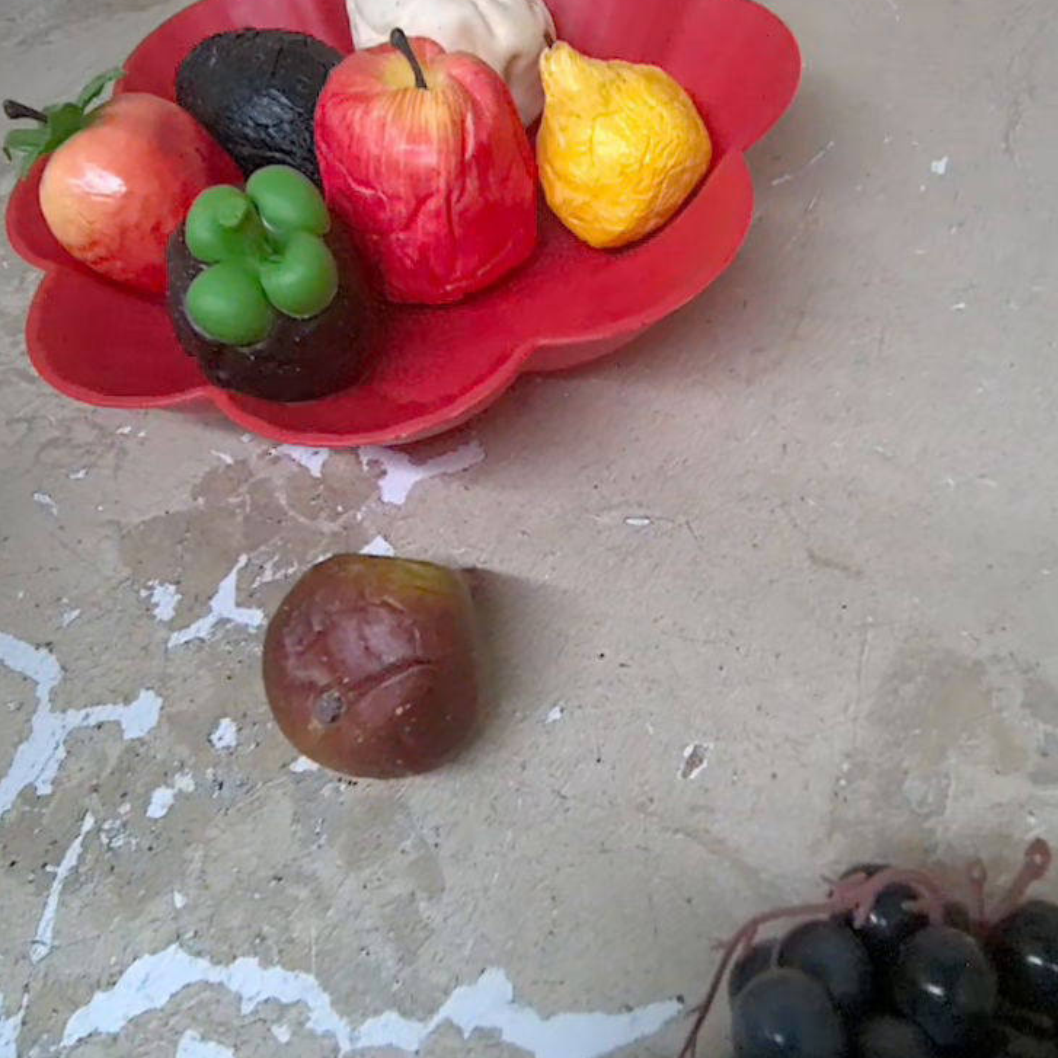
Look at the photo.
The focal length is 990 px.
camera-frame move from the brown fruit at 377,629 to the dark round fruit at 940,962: 11 cm to the right, 5 cm down and 5 cm back
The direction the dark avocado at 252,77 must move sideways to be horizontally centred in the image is right.
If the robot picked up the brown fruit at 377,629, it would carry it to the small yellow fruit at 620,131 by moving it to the right in the frame.
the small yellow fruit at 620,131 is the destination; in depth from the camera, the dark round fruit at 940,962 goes farther
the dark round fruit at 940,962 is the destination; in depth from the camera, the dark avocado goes closer
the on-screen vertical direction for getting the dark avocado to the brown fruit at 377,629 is down
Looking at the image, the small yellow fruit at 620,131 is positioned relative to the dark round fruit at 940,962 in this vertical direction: up.
